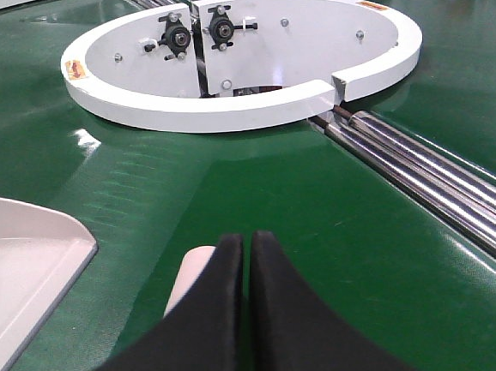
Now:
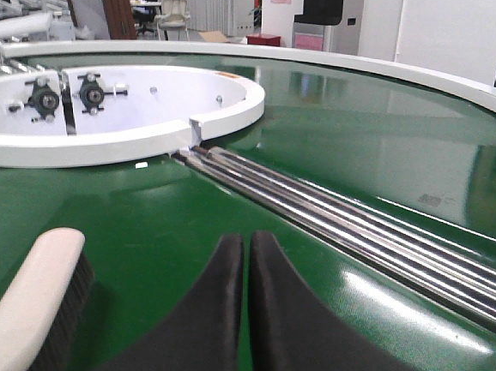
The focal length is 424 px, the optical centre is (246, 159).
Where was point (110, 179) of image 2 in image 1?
[246, 151]
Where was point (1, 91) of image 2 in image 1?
[137, 29]
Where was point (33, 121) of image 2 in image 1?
[166, 59]
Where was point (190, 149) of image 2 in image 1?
[330, 111]
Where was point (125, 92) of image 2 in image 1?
[255, 26]
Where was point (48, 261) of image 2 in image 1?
hidden
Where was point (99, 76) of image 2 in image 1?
[229, 8]
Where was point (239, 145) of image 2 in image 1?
[388, 106]
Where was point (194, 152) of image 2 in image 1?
[334, 114]
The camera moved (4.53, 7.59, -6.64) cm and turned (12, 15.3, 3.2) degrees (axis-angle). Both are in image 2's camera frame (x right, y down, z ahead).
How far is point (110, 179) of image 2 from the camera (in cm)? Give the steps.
In image 1: (246, 151)
Lens distortion: small
Without the rotation = (246, 151) rotated by (-12, -15.3, -3.2) degrees = (131, 246)
Shift in y = 246 − 179 = 67 px
Pixels from centre = 246 − 159 = 87 px
Depth = (focal length × move down − pixels from centre × move ahead) / shift = (424 × 7.59 − 87 × (-6.64)) / 67 = (3218.16 − (-577.68)) / 67 = 3795.84 / 67 = 56.7 cm
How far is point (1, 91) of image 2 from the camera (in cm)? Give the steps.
In image 1: (137, 29)
Lens distortion: small
Without the rotation = (137, 29) rotated by (-12, -15.3, -3.2) degrees = (6, 123)
Shift in y = 123 − 91 = 32 px
Pixels from centre = 123 − 159 = -36 px
Depth = (focal length × move down − pixels from centre × move ahead) / shift = (424 × 7.59 − (-36) × (-6.64)) / 32 = (3218.16 − 239.04) / 32 = 2979.12 / 32 = 93.1 cm
